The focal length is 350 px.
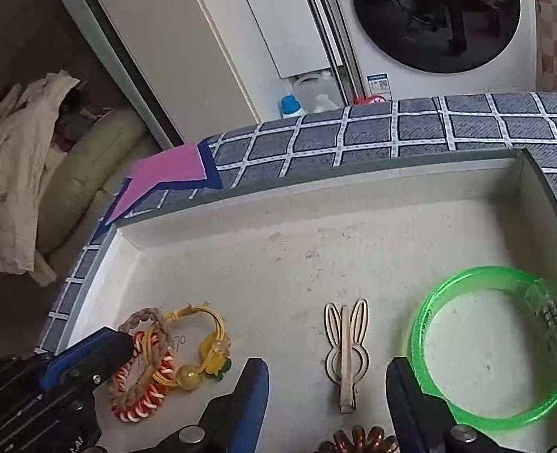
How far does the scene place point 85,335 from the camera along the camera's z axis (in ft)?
0.698

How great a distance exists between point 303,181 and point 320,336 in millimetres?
89

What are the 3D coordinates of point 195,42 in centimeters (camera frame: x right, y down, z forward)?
(-22.0, -47.1, 78.4)

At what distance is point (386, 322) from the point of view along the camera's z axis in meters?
0.152

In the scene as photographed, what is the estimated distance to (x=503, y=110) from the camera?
0.755ft

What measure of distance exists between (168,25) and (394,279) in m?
0.871

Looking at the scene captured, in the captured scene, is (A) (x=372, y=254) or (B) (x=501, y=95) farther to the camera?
(B) (x=501, y=95)

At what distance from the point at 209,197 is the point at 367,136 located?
0.420 feet

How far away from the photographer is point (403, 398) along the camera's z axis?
87 mm

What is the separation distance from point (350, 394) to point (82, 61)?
1218 mm

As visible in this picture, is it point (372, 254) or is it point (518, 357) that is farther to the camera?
point (372, 254)

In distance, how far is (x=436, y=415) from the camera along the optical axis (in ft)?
0.245

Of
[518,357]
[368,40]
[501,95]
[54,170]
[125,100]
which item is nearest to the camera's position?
[518,357]

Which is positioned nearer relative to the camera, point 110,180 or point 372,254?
point 372,254

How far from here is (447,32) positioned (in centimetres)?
83.8

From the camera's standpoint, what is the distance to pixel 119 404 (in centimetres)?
16.5

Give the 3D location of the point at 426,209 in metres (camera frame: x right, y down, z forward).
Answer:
(0.084, -0.011, 0.188)

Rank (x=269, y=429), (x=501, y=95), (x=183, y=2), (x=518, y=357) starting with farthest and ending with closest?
1. (x=183, y=2)
2. (x=501, y=95)
3. (x=269, y=429)
4. (x=518, y=357)

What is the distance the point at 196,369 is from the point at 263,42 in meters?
1.126

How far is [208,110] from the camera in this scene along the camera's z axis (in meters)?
0.942

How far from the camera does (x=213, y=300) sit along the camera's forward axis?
0.204m

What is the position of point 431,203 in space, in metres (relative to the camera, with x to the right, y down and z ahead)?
(0.088, -0.015, 0.188)

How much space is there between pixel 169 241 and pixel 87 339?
102 mm
